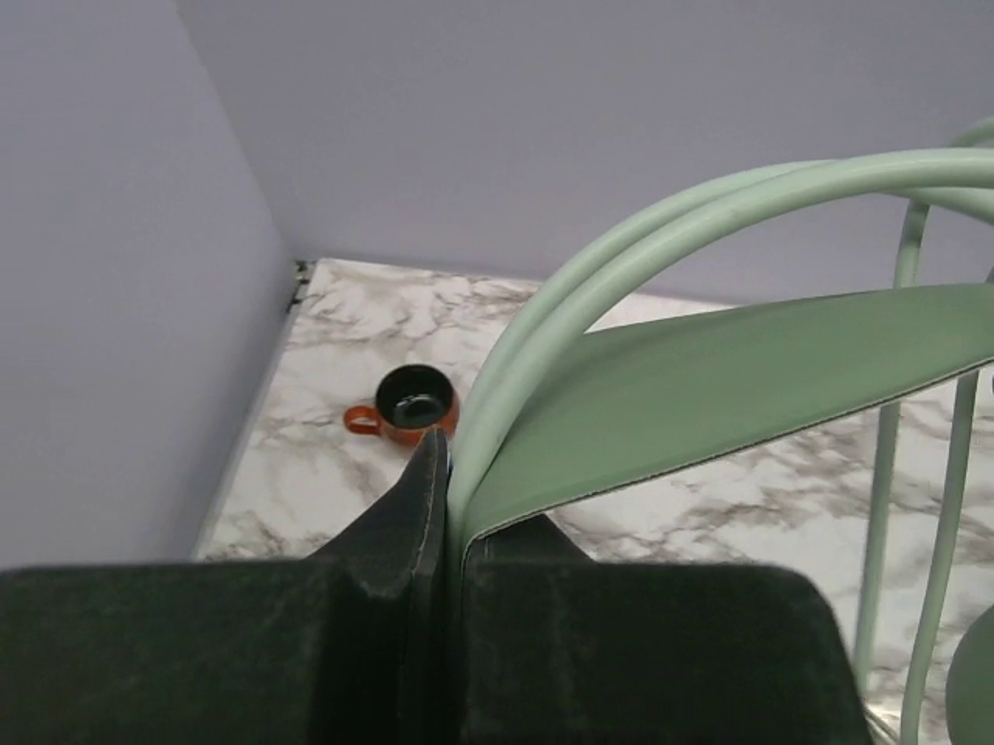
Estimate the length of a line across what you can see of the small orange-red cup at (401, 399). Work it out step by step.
Actual size ≈ 7.5 cm
Edge pixels: (401, 367), (401, 444)
Size in pixels = 444 - 367 = 77 px
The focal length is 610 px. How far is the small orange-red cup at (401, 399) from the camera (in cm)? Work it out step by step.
Distance from the camera = focal length × actual size / size in pixels = 610 × 7.5 / 77 = 59.4 cm
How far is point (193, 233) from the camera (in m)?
0.534
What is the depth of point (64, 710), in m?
0.030
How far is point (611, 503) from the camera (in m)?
0.576
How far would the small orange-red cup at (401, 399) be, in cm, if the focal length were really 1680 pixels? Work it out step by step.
Distance from the camera = focal length × actual size / size in pixels = 1680 × 7.5 / 77 = 163.6 cm
